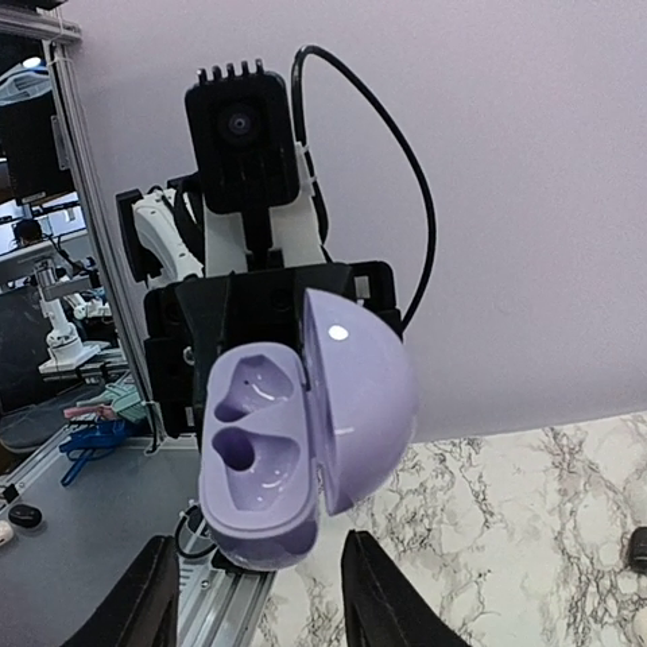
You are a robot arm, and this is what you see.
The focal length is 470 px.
Estimate the straight-line distance from the gripper tips to the case at pixel [263, 452].
a) 0.008 m b) 0.030 m c) 0.015 m
b)
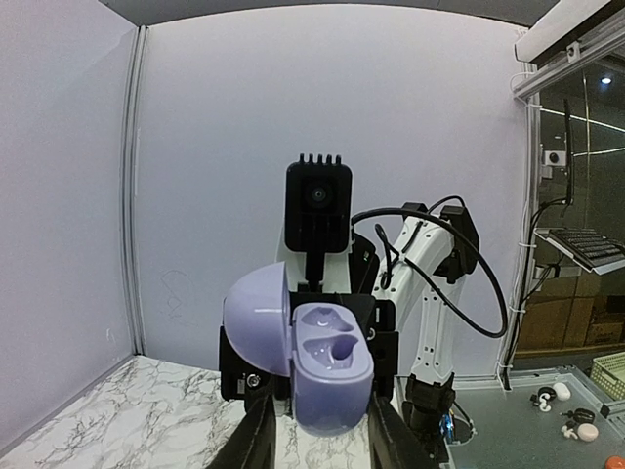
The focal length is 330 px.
Estimate the straight-line distance from the gripper tips to the case at pixel [332, 375].
a) 0.053 m b) 0.024 m
b)
